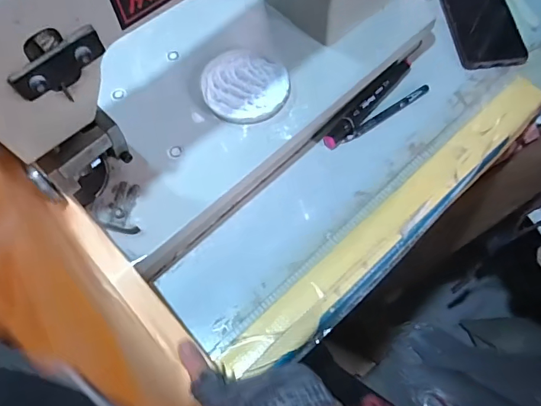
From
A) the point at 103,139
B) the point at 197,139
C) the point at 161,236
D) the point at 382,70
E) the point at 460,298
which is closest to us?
the point at 103,139

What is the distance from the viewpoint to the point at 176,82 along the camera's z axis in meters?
0.486

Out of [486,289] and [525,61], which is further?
[486,289]

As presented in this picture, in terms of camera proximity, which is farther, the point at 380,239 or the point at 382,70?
the point at 382,70

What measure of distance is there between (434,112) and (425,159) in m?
0.067

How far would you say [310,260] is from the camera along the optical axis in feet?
1.509

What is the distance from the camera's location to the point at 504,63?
21.92 inches

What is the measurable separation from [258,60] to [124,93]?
0.151m

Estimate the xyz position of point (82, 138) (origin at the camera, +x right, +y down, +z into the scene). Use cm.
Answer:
(-15.8, -5.4, 37.5)

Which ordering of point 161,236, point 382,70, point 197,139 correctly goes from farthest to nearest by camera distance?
point 382,70, point 197,139, point 161,236

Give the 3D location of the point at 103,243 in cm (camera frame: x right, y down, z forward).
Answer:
(-15.4, 3.7, 41.3)

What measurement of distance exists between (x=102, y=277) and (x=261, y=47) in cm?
30.0

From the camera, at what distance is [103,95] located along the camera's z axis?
485mm

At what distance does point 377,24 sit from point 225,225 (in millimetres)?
282

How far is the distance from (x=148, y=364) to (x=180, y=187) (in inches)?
6.46

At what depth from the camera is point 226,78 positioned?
491mm

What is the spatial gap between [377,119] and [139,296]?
0.324m

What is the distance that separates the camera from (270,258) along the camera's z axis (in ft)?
1.515

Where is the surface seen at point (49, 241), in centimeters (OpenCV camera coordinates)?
(-20.0, 3.5, 40.2)

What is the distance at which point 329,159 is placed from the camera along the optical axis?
0.509m

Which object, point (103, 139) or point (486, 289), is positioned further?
point (486, 289)

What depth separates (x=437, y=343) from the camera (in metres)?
1.036

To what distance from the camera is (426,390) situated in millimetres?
1081
